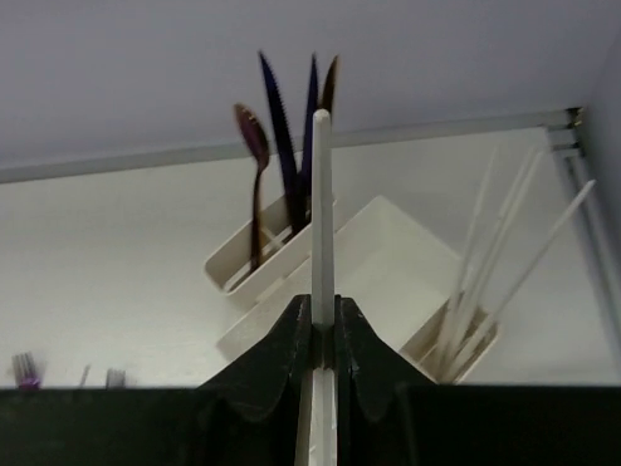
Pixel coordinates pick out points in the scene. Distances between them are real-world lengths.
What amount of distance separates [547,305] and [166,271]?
0.407 m

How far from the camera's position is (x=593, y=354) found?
1.477 ft

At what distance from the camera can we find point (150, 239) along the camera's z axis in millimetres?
592

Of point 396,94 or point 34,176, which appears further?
point 34,176

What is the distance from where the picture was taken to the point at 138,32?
508mm

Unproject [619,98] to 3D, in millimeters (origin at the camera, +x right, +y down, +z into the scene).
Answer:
(326, -142, 511)

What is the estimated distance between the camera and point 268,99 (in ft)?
1.255

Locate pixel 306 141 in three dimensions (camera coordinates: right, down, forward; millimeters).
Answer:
(-3, -74, 403)

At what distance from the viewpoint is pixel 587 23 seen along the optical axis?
0.493m

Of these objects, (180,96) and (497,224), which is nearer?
(497,224)

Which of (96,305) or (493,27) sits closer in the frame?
(493,27)

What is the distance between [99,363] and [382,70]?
0.442 metres

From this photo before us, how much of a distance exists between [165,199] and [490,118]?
41.3 centimetres

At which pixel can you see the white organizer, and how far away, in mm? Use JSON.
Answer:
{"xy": [390, 253], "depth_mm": 523}

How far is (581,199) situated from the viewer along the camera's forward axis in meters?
0.523

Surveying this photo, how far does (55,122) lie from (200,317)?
1.039 ft

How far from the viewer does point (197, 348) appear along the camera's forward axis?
0.517 meters

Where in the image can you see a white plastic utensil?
(322,214)

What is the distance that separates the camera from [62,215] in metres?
0.630
